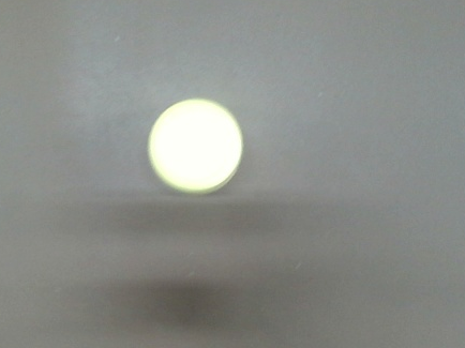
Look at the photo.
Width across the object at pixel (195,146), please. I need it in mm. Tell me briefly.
Just about 59 mm.
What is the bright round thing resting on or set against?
It is against a plain, smooth grey surface.
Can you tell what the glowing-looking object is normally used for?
No, it is too overexposed to tell what it is or what it is used for.
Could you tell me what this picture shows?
It shows a very bright, pale yellowish-white circular object against a plain grey background with a few darker, blurry shadowy patches below it.
